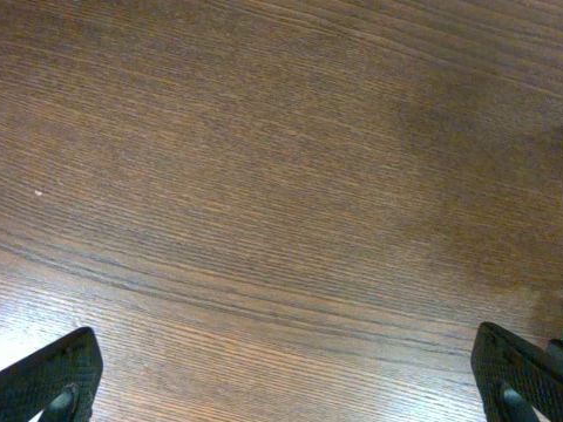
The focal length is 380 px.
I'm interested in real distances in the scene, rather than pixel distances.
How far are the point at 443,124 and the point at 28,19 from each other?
0.767 feet

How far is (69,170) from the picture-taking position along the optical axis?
0.700 ft

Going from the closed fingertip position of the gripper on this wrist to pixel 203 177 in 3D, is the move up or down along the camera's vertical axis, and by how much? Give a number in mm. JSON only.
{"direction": "up", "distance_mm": 52}

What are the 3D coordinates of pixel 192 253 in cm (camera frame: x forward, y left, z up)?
(21.4, 4.9, -2.4)

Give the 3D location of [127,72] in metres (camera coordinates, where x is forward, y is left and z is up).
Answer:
(0.209, 0.084, 0.076)

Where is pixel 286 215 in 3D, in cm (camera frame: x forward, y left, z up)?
(21.2, -0.3, -0.2)

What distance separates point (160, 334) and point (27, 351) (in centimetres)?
7.8

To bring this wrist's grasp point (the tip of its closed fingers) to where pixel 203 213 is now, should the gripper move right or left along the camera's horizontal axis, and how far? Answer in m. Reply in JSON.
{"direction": "left", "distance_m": 0.044}

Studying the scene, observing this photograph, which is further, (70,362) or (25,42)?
(25,42)

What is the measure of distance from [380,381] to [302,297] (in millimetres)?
67

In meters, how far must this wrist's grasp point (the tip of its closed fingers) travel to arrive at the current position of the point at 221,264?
0.124

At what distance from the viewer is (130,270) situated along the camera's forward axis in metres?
0.216

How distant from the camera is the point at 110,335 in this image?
219 millimetres

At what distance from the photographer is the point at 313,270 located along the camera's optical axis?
21.3 centimetres

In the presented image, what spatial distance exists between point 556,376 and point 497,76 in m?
0.184

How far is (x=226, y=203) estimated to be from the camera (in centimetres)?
21.2

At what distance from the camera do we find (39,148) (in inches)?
8.38

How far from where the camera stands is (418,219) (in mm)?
210

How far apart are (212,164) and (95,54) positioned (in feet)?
0.288

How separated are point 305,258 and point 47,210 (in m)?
0.147

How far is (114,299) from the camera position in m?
0.217

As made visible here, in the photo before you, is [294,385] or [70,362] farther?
[294,385]

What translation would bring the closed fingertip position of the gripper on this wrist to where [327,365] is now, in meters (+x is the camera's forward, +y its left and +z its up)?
(0.122, -0.025, -0.054)

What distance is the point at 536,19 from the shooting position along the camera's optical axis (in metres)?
0.201
